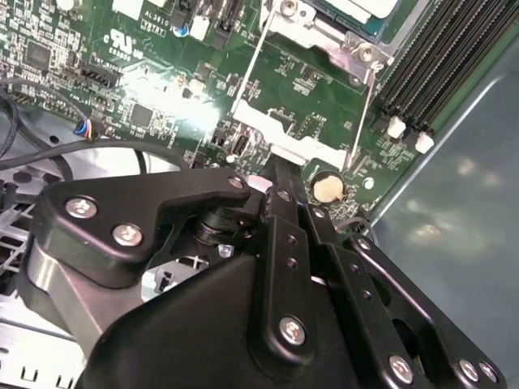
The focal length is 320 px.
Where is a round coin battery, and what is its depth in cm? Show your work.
Pixel: (329, 187)
Edge pixels: (311, 191), (343, 182)
Size in pixels = sqrt((343 - 311)^2 + (191 - 182)^2) = 33 px
True size ≈ 2.1 cm
Distance from the camera = focal length * true size / size in pixels = 320 * 2.1 / 33 = 20.4 cm
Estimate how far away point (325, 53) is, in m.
0.173
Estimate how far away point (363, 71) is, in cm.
17.5
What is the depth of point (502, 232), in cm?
20.3
